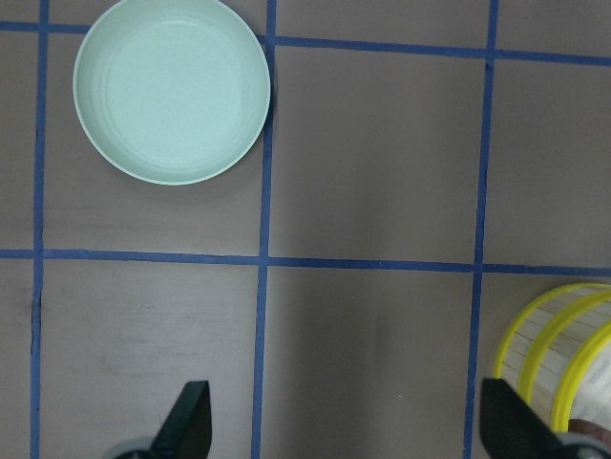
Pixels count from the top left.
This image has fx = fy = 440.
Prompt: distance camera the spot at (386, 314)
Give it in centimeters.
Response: Depth: 49.4cm.

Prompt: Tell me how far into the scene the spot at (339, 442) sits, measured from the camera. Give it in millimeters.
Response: Approximately 496mm.

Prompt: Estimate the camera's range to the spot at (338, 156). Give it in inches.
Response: Somewhere near 19.1in.

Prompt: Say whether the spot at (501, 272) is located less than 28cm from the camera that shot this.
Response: No

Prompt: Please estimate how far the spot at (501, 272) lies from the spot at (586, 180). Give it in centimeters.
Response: 14.3cm

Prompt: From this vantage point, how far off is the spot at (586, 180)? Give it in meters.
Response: I'd say 0.502m.

